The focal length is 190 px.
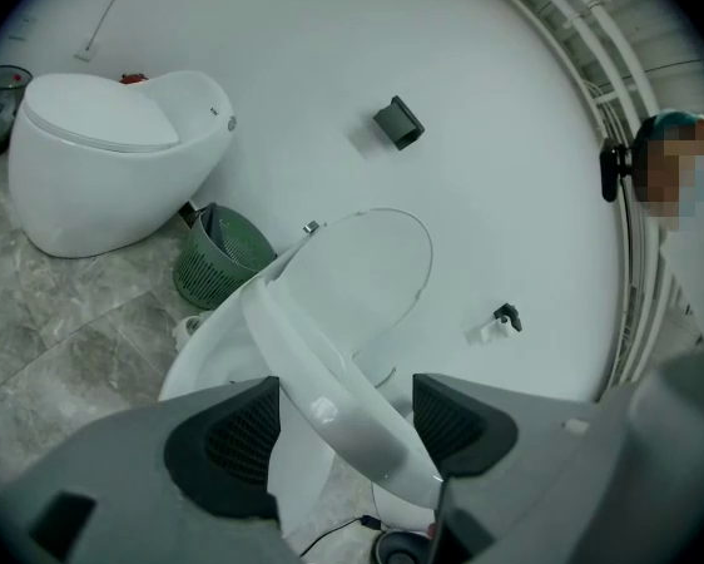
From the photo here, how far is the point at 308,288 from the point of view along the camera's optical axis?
1.600 ft

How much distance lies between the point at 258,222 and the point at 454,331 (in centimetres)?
115.3

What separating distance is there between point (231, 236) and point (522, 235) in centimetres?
145.5

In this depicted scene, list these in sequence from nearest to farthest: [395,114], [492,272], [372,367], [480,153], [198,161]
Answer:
[198,161] → [395,114] → [480,153] → [492,272] → [372,367]

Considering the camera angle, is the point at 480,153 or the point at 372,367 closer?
the point at 480,153

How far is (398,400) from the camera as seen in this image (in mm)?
1148

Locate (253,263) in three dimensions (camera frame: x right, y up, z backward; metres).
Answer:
(-0.470, 0.089, -0.844)

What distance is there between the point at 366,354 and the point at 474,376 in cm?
79.4

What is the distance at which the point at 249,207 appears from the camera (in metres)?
0.779

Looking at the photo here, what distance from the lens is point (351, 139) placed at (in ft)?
2.252

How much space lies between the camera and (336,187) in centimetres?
75.3

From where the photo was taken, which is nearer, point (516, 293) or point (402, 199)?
point (402, 199)

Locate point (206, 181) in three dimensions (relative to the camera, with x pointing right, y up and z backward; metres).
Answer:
(-0.715, 0.501, -0.731)

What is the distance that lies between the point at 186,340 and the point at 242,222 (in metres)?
0.537

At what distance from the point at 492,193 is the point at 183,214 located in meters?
1.552

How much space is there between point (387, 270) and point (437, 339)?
693mm

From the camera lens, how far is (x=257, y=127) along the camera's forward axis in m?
0.659

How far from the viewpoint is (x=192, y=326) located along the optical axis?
19.86 inches

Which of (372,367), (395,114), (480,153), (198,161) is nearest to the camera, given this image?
(198,161)

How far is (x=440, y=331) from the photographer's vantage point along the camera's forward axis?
3.170 feet

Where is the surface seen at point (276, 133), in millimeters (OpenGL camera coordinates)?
(-328, 652, -674)

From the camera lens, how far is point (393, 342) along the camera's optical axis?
3.257 ft

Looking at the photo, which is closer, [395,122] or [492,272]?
[395,122]
